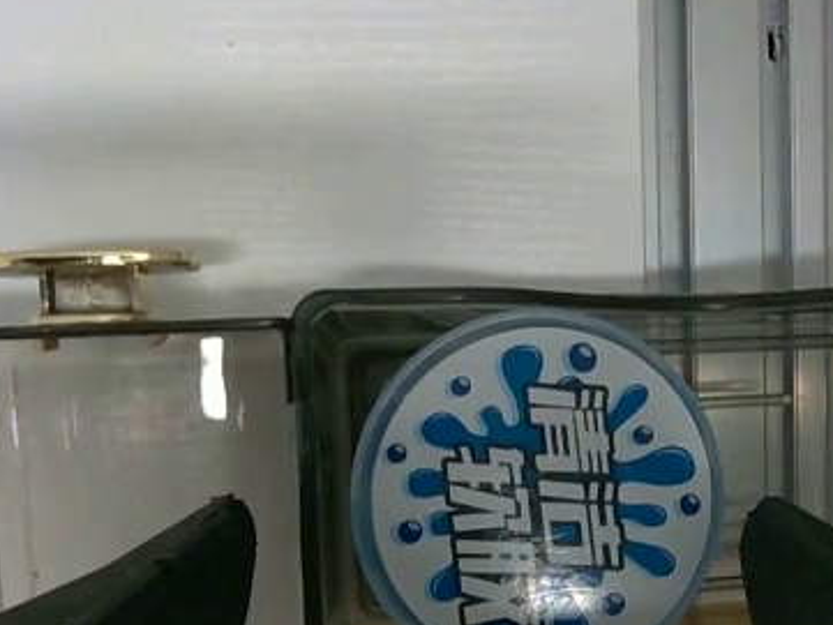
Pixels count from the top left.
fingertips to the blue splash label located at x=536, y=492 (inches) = 0.3
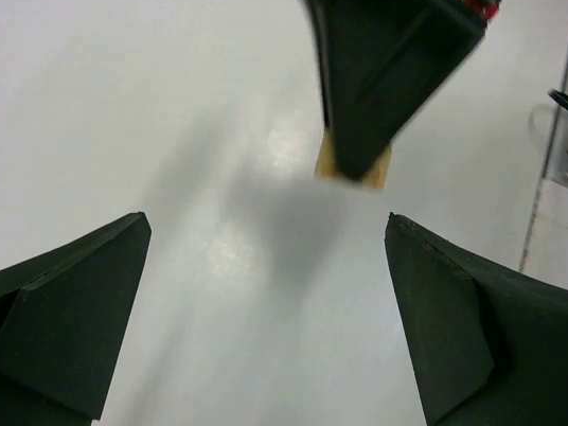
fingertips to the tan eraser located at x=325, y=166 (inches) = 2.2
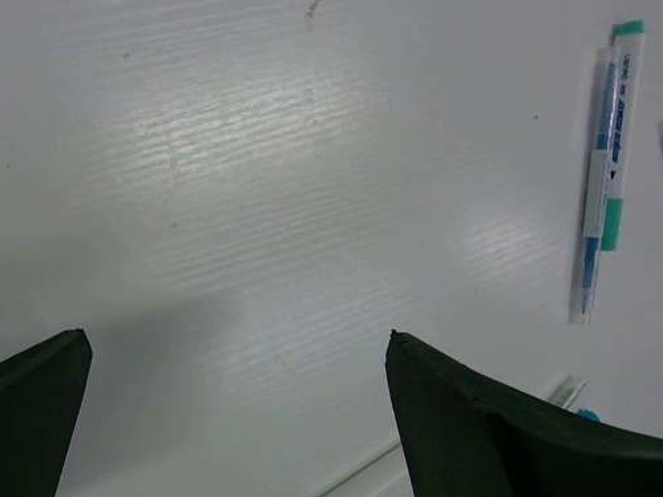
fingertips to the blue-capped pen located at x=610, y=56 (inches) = 10.8
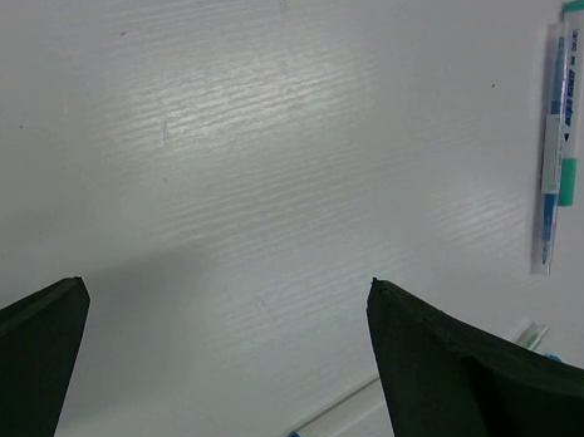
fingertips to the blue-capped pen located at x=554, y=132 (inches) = 10.2
